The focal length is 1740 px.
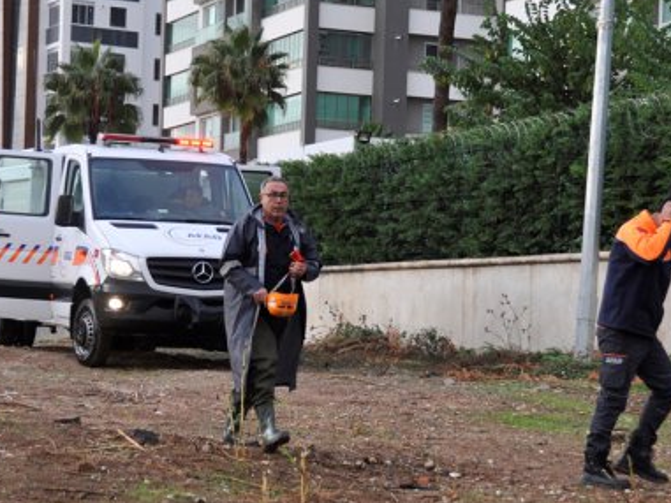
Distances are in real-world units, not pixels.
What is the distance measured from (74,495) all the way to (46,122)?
62.9m

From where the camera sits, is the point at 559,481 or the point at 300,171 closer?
the point at 559,481

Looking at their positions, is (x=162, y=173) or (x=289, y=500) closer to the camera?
(x=289, y=500)

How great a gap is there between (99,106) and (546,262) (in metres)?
46.6

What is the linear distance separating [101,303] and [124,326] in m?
0.38

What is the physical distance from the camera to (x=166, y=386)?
16.4m

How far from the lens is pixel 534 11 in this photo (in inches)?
1155

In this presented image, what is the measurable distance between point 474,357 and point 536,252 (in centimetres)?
167

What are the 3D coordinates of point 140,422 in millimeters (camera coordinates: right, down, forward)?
(-1398, 1228, 12523)

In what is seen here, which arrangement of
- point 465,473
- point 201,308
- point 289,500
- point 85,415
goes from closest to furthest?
point 289,500, point 465,473, point 85,415, point 201,308

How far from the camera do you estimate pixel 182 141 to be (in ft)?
67.1

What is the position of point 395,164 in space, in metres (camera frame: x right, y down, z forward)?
(0.88, -1.28, 25.53)

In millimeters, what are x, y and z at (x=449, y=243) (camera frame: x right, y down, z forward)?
(1568, -109, 23880)

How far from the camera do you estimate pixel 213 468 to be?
9.62 m

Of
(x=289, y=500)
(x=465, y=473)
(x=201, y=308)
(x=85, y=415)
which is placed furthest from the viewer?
(x=201, y=308)

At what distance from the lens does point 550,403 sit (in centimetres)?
1566

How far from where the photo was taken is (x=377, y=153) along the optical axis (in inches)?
1019

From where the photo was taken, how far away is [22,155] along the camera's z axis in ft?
66.7

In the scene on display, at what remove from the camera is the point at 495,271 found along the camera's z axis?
2198 centimetres

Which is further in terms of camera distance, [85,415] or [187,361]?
[187,361]

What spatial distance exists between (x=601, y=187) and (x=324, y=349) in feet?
20.2

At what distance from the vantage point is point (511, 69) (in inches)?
1113

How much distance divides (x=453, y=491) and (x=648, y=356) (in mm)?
1507
